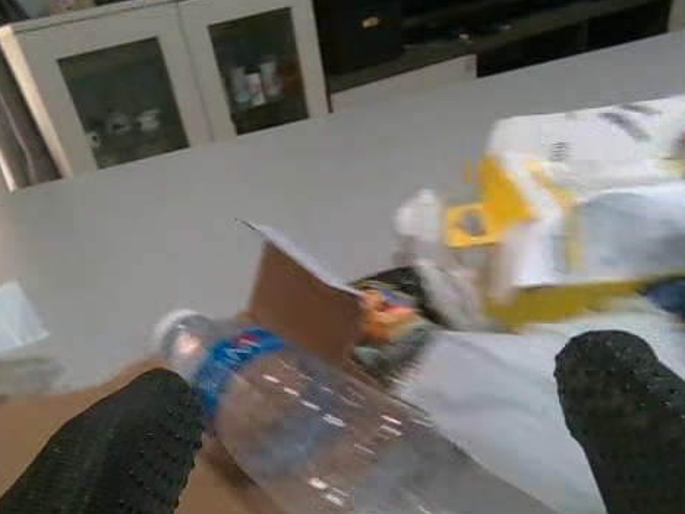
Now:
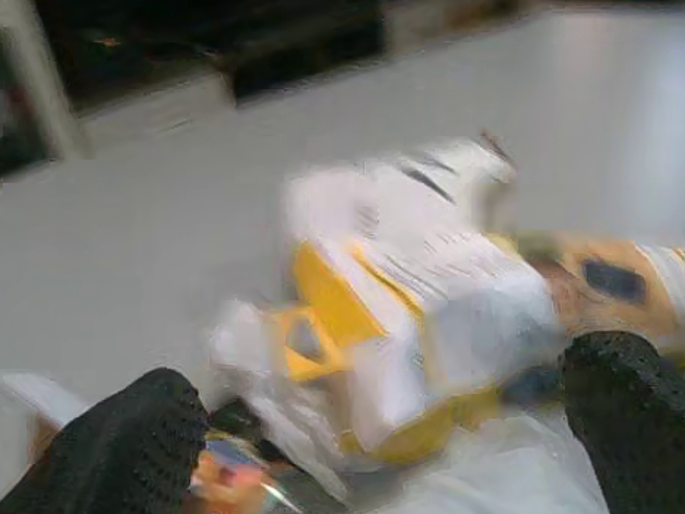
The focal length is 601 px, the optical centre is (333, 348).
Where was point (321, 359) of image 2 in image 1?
[479, 237]
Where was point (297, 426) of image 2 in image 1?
[450, 285]
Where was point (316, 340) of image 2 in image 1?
[481, 225]
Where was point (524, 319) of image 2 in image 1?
[671, 224]
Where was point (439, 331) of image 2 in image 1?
[586, 223]
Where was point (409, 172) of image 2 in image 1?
[608, 114]
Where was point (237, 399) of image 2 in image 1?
[409, 264]
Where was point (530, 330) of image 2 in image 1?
[676, 235]
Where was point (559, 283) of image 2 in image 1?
out of view
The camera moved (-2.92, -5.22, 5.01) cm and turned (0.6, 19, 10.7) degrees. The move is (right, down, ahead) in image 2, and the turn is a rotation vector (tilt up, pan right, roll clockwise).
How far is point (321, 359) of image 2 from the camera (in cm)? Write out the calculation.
In image 1: (479, 237)
Lens distortion: small
Without the rotation = (479, 237) rotated by (-0.6, -19, -10.7) degrees = (256, 239)
Disparity in y = 239 - 359 = -120 px
Pixels from centre = 239 - 348 = -109 px
Depth = (focal length * move down - pixels from centre * move ahead) / disparity = (601 * (-5.22) - (-109) * 5.01) / (-120) = (-3137.22 - (-546.09)) / (-120) = -2591.13 / (-120) = 21.6 cm
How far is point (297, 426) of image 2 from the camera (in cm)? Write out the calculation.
In image 1: (450, 285)
Lens distortion: small
Without the rotation = (450, 285) rotated by (-0.6, -19, -10.7) degrees = (237, 290)
Disparity in y = 290 - 426 = -136 px
Pixels from centre = 290 - 348 = -58 px
Depth = (focal length * move down - pixels from centre * move ahead) / disparity = (601 * (-5.22) - (-58) * 5.01) / (-136) = (-3137.22 - (-290.58)) / (-136) = -2846.64 / (-136) = 20.9 cm
